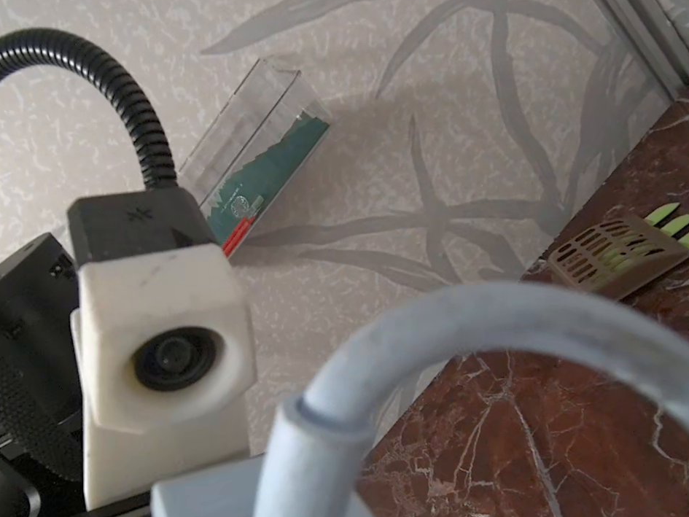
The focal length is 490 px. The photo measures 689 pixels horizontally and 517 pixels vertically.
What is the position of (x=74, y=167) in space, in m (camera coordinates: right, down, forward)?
(-0.303, -0.094, 0.533)

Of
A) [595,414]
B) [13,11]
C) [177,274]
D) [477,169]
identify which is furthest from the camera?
[477,169]

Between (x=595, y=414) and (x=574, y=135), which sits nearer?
(x=595, y=414)

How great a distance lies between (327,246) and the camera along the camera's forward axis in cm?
62.7

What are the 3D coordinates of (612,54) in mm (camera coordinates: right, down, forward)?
(310, -218, 659)

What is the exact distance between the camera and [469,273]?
682 millimetres

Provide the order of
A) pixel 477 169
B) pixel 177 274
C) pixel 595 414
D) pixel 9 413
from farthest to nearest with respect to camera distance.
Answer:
pixel 477 169 → pixel 595 414 → pixel 9 413 → pixel 177 274

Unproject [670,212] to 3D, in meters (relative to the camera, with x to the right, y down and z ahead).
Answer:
(0.317, -0.037, 0.538)

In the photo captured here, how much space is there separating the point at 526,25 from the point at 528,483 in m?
0.47

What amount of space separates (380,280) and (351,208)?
3.83 inches

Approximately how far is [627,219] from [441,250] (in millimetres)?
200

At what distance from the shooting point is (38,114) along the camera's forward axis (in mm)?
515

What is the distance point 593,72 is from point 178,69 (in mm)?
487

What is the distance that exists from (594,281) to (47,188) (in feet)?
1.90

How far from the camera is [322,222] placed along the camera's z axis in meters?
0.62

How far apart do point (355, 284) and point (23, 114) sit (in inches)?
16.53

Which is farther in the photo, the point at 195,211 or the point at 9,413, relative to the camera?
the point at 9,413

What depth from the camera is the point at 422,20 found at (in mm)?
596

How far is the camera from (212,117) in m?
0.56

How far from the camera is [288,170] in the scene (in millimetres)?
481

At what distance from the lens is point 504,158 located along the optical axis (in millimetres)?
658

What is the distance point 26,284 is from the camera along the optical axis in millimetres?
159

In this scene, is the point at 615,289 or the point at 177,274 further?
the point at 615,289
